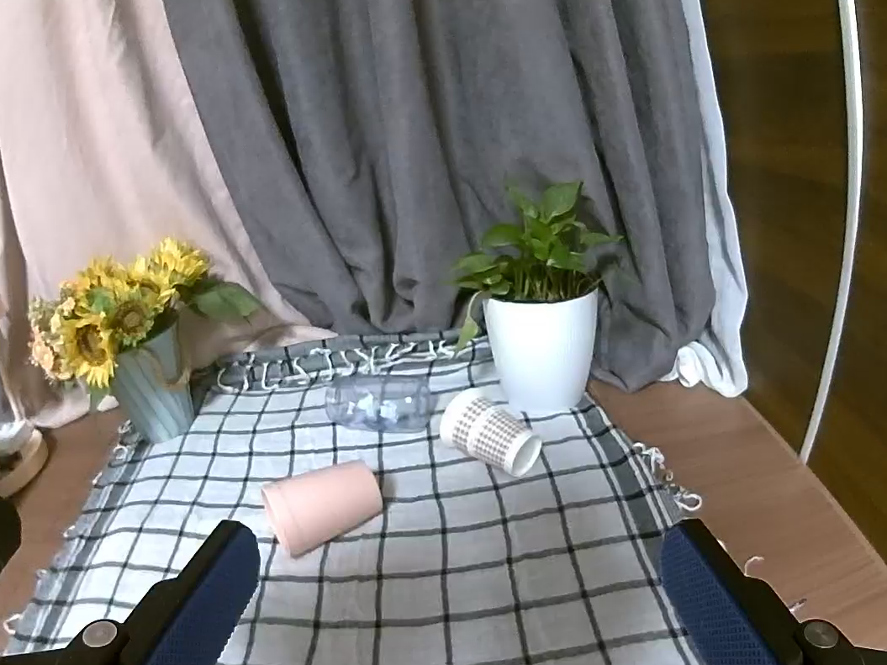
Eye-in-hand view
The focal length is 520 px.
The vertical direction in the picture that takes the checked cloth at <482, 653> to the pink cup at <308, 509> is up.
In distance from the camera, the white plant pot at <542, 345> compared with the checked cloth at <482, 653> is farther.
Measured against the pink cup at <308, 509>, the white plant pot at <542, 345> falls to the right in the image.
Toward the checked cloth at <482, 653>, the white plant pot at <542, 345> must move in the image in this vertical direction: down.
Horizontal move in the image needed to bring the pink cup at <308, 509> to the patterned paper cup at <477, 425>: right.
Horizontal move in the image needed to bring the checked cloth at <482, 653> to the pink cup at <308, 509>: left.
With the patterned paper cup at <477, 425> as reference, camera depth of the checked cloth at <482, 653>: closer.
